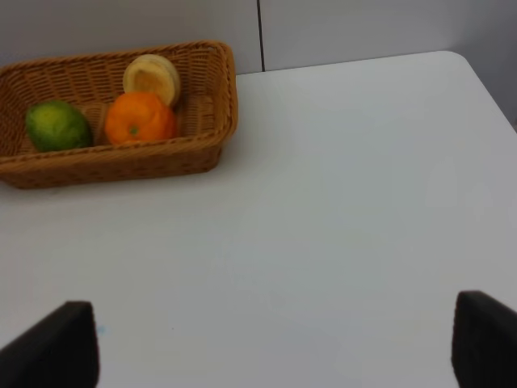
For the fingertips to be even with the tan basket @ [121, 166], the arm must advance 37.8 centimeters.
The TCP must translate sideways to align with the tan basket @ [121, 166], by 14.3 centimeters to the left.
